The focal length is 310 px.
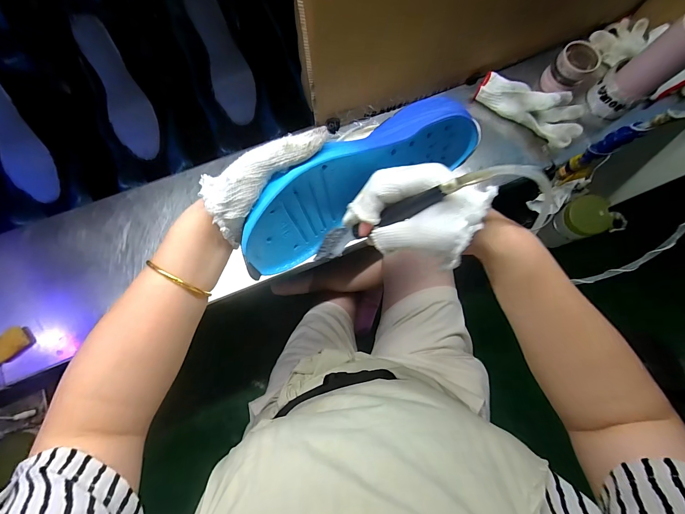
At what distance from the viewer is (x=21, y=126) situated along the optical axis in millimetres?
540

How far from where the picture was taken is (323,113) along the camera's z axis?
527 millimetres

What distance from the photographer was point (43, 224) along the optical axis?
520 millimetres

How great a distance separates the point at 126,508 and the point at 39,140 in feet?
2.109

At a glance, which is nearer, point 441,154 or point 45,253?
point 441,154

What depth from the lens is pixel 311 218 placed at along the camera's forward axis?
315mm

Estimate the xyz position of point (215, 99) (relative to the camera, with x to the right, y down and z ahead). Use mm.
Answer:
(-246, -304, 596)

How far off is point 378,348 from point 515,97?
1.689 feet

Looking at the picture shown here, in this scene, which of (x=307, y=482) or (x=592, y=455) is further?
(x=592, y=455)

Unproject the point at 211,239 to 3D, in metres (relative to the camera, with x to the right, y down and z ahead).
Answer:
(-0.115, -0.016, 0.272)

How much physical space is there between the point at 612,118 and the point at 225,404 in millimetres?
862

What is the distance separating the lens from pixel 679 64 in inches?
18.90

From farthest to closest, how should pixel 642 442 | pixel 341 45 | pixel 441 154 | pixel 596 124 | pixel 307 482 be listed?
pixel 596 124 → pixel 341 45 → pixel 441 154 → pixel 642 442 → pixel 307 482

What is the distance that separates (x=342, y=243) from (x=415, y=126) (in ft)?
0.425

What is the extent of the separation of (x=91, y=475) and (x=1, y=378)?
444mm

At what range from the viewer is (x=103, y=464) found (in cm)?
20.8

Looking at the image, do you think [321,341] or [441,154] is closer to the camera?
[441,154]

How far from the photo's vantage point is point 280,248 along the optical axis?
0.310 meters

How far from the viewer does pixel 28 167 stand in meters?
0.555

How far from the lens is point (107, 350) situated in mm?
235

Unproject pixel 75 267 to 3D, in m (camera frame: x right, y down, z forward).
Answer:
(-0.443, 0.018, 0.512)

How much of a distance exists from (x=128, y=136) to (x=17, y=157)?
0.609 feet

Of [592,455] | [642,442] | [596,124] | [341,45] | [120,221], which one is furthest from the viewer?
[596,124]
